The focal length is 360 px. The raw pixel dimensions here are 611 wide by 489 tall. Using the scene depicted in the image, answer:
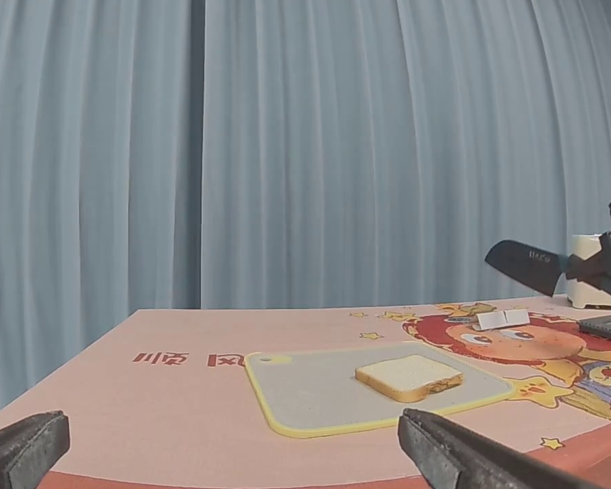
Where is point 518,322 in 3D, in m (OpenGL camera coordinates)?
(0.378, -0.133, -0.593)

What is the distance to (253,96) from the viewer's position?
4.023 ft

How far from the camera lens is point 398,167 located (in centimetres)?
133.1

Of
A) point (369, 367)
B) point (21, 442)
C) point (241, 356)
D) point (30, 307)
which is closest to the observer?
point (21, 442)

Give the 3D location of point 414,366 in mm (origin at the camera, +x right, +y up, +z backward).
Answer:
(122, -131, -380)

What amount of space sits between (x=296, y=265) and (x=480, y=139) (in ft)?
3.01

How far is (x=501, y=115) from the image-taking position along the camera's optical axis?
1.42m

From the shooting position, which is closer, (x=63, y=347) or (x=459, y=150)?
(x=63, y=347)

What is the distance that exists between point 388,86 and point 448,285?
0.80 metres

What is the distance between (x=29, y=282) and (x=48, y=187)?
0.38 metres

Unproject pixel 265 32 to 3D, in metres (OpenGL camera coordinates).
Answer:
(-0.122, 0.804, -1.226)

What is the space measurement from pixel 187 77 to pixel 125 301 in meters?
0.84

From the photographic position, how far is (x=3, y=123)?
1034 mm

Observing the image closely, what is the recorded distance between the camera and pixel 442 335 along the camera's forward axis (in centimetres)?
56.0

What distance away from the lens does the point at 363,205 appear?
1.31m

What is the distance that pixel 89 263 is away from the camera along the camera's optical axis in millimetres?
1125

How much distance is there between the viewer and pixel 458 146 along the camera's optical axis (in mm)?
1374

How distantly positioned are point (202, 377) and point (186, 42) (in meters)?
1.25

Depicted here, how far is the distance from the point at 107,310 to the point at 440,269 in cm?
126.8

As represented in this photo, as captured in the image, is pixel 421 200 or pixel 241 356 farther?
pixel 421 200

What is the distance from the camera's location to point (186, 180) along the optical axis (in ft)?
3.85

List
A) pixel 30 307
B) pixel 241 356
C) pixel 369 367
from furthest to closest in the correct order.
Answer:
pixel 30 307 → pixel 241 356 → pixel 369 367

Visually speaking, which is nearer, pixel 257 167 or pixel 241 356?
pixel 241 356
